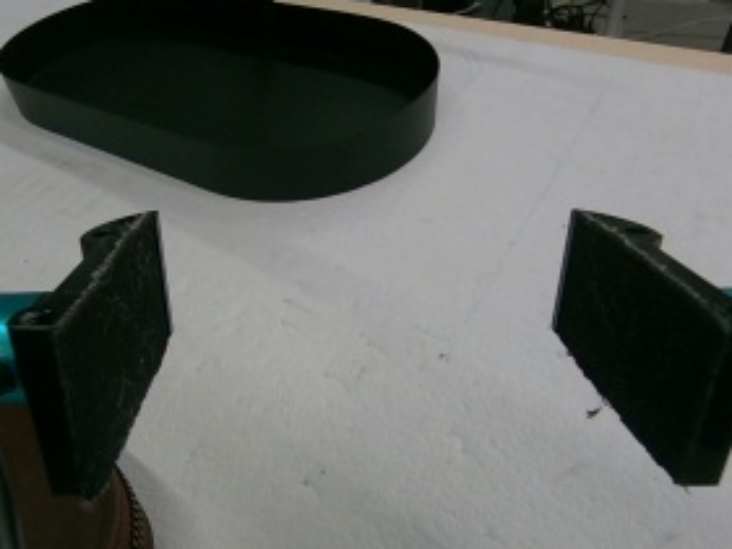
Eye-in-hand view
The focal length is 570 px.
What depth would a depth sensor at the camera report for the brown zip pouch at (92, 526) (centimeters)?
=> roughly 13.0 centimeters
I'd like the distance from the camera to the spot at pixel (485, 118). Use centimeters.
=> roughly 31.3 centimeters
In terms of depth, which comes first from the camera: the spot at pixel (459, 230) or the spot at pixel (444, 66)?
=> the spot at pixel (459, 230)
Which has the lower depth value, the spot at pixel (186, 326) or the spot at pixel (634, 204)?
=> the spot at pixel (186, 326)
At what distance from the camera does the spot at pixel (110, 394) appear (centimeters)?
=> roughly 8.4 centimeters
What's the z-distance of the spot at pixel (392, 500) from the camera (centimeters)?
=> roughly 16.3 centimeters
